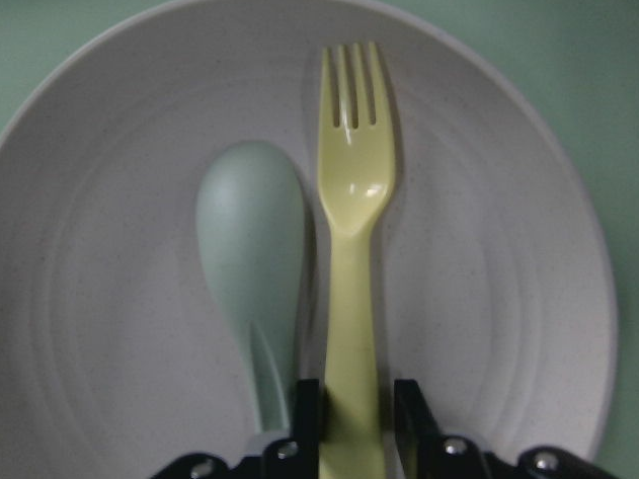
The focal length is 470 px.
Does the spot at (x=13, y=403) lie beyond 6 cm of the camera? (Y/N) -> Y
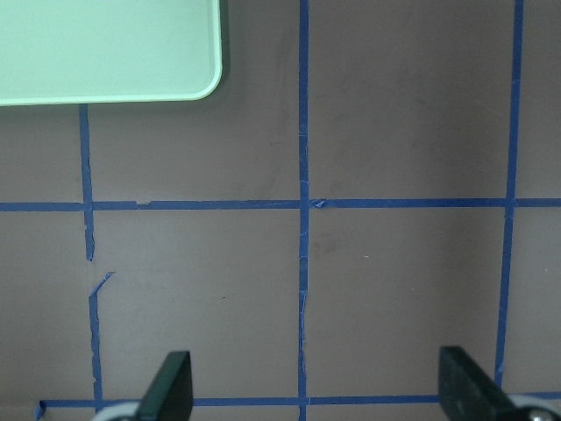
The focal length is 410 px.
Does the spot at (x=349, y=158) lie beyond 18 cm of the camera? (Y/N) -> Y
